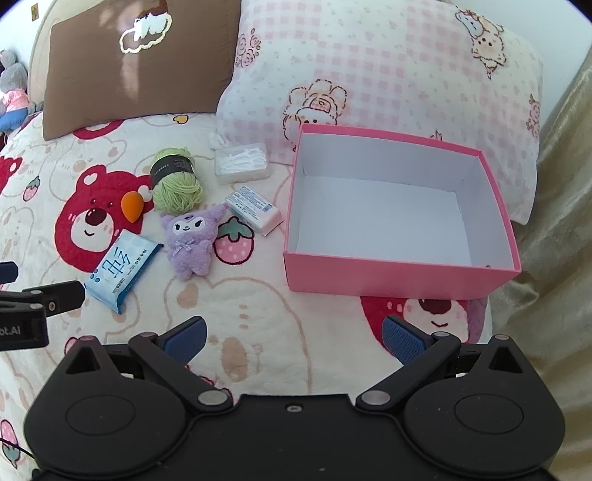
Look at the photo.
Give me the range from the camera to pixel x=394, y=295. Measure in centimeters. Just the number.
33.3
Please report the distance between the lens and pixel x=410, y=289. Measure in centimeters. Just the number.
31.3
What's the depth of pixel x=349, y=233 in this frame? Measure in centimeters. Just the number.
38.7
